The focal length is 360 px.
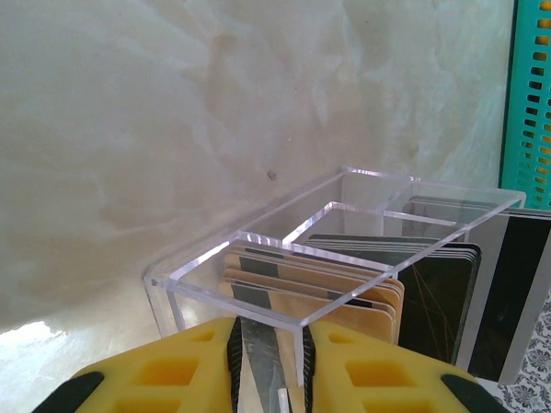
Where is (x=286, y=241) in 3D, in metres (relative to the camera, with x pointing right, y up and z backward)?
(0.004, -0.012, -0.121)

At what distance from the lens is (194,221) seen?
11.2 cm

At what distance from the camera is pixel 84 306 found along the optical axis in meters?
0.096

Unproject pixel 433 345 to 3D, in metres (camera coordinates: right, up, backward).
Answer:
(0.054, -0.047, -0.123)

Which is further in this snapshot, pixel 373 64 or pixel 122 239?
pixel 373 64

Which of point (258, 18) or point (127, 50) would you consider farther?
point (258, 18)

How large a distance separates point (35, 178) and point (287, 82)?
0.261 ft

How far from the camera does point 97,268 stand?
0.095 metres

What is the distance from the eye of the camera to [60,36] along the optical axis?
74 millimetres

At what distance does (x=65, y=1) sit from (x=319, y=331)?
0.089 metres

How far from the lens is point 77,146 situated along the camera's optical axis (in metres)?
0.083

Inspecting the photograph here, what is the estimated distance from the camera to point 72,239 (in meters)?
0.088

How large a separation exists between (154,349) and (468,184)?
0.907 feet

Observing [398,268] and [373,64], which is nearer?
[398,268]

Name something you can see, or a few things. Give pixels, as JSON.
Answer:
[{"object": "clear tray", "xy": [284, 243]}]

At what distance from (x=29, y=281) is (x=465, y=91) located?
9.48 inches

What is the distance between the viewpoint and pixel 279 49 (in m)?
0.114

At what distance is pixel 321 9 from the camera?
0.121m
